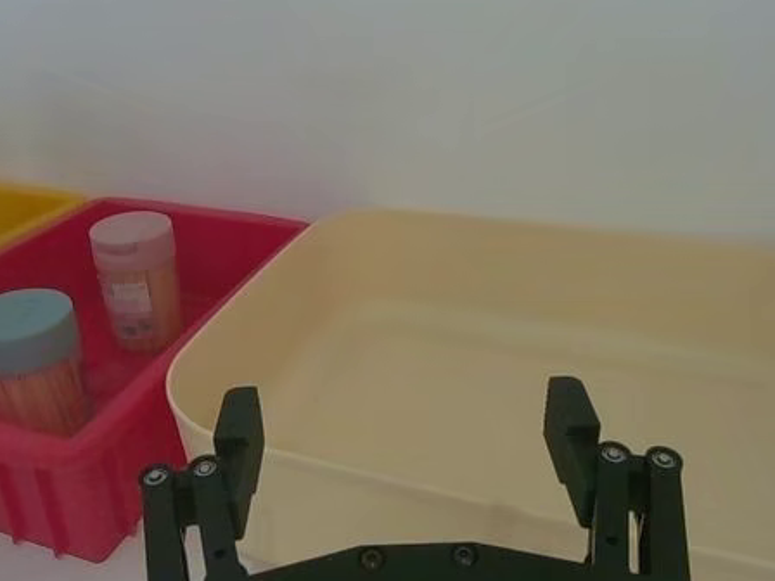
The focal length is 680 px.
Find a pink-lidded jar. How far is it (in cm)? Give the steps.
Pixel: (134, 246)
Endpoints: (128, 214), (149, 350)
Size in the image = sqrt((149 - 128)^2 + (350 - 214)^2) = 138 px
Actual size ≈ 8.9 cm
Distance = focal length * actual size / size in the image = 680 * 8.9 / 138 = 43.9 cm
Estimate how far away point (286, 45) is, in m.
0.447
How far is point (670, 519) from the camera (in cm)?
13.4
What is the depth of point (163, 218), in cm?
43.4
